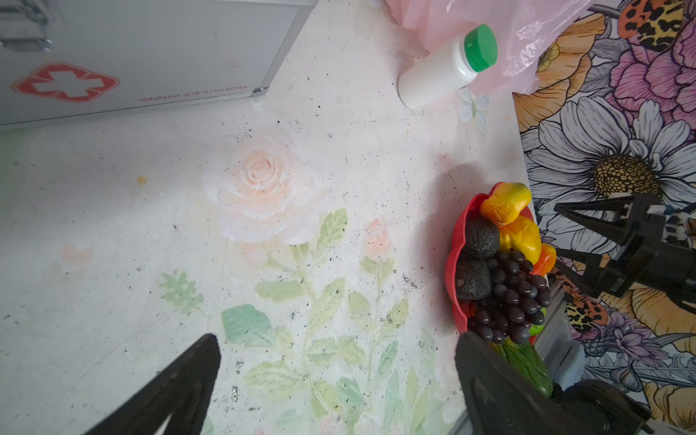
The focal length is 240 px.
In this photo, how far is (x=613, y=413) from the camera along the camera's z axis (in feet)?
1.03

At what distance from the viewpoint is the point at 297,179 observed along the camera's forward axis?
0.24m

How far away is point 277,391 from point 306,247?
0.396ft

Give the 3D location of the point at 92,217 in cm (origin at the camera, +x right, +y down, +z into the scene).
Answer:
(-16.5, 0.4, 16.2)

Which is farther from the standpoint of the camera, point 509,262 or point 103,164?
point 509,262

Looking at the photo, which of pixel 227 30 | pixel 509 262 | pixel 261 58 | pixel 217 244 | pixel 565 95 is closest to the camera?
pixel 227 30

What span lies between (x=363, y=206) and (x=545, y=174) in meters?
0.54

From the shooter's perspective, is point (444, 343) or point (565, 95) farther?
point (565, 95)

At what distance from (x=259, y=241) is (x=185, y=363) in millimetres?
147

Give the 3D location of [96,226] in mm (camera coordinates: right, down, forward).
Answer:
(-163, 10, 162)

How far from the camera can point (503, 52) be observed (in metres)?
0.28

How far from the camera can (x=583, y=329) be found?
1.934ft

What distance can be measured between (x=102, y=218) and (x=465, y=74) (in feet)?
1.14

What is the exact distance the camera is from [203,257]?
19.4 cm

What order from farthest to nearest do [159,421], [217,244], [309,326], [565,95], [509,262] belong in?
[565,95] → [509,262] → [309,326] → [217,244] → [159,421]

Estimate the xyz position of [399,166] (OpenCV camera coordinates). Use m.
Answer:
(0.075, -0.055, 0.316)

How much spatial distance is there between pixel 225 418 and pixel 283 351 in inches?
2.36

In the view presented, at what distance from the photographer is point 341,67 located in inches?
10.78

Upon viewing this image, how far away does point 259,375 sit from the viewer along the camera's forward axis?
0.21m

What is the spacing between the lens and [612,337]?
552 mm

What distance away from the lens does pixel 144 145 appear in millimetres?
178

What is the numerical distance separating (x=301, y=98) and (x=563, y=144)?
0.59m

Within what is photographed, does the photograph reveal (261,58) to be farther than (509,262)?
No
